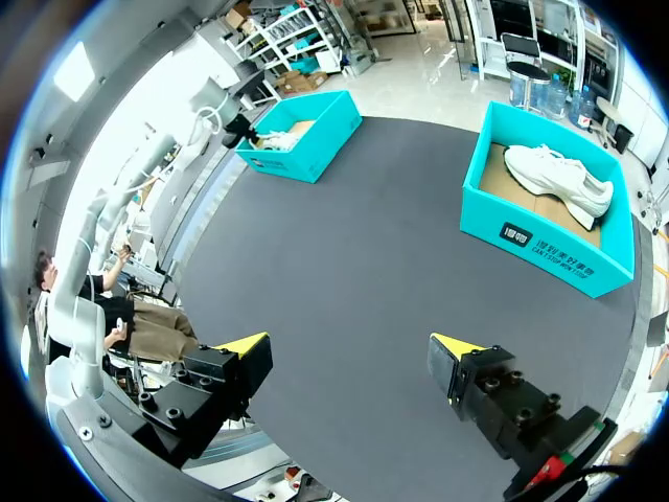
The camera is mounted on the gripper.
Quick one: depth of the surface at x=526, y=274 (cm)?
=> The depth is 32.5 cm.
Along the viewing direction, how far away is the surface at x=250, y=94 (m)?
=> Estimated at 2.849 m.
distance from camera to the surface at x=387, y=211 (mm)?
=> Somewhere near 492 mm.
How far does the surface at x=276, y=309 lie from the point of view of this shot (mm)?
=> Approximately 516 mm.
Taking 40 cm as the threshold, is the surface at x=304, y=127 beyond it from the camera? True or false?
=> True
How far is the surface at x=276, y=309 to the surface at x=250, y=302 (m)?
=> Straight line: 0.103 m.
